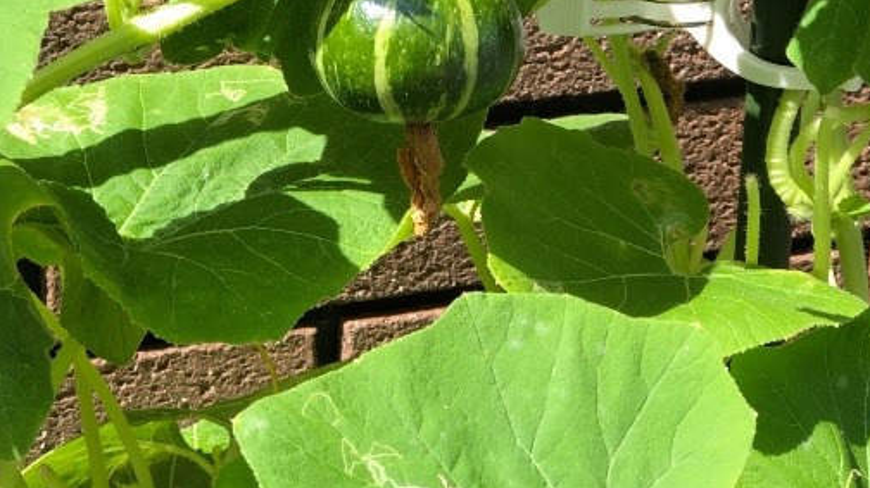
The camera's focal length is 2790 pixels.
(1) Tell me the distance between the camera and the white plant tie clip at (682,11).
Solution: About 1.037 metres
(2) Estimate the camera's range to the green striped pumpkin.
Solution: About 0.878 metres
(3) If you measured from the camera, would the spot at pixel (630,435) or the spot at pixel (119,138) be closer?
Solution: The spot at pixel (630,435)
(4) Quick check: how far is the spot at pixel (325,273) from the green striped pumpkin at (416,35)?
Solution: About 0.099 metres
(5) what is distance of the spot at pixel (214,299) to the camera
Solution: About 0.916 metres
